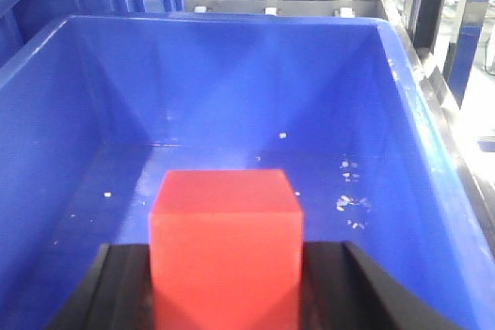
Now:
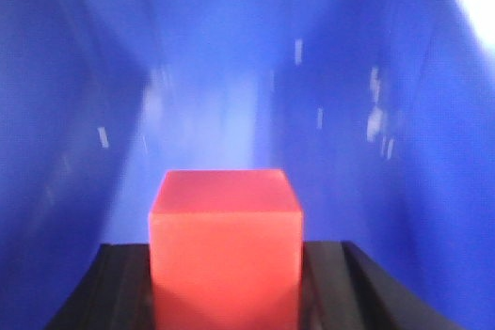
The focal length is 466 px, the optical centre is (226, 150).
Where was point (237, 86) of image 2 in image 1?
[228, 159]
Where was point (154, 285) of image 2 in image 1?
moved
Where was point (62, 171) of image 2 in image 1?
[67, 218]
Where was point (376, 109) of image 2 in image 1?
[344, 191]
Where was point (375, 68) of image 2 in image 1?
[346, 155]
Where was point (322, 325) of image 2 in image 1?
on the gripper
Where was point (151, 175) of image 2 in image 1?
[146, 228]
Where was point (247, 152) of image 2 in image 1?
hidden
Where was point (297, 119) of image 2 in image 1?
hidden
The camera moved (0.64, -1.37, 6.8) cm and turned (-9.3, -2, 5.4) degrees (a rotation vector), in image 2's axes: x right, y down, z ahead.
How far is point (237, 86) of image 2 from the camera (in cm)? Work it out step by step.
Match in image 1: (228, 159)
Lens distortion: small
Without the rotation = (228, 159) rotated by (9.3, 2, -5.4) degrees = (242, 82)
Shift in x = 242 - 237 = 5 px, too small to triangulate
Depth ≈ 48.5 cm
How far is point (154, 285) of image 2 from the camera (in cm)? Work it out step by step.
Match in image 1: it moved, so can't triangulate
Depth ≈ 10.5 cm
